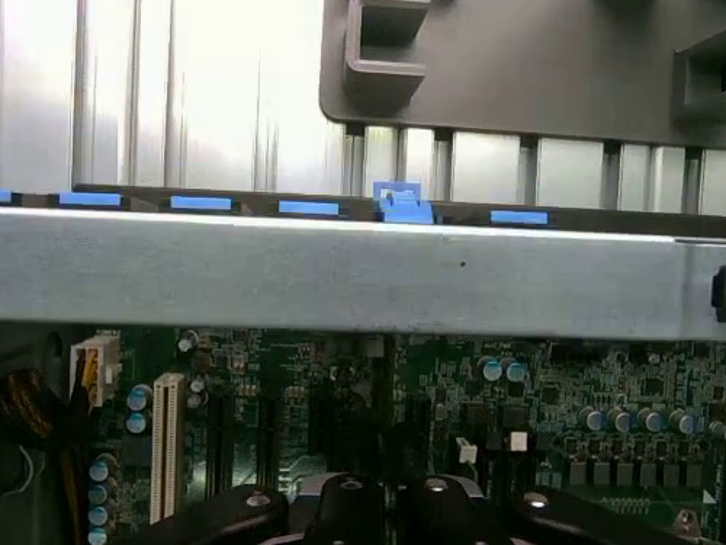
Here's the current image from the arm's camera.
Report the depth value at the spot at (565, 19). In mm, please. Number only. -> 257
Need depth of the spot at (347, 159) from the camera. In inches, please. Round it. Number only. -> 10
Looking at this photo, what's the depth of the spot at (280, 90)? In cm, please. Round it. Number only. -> 25
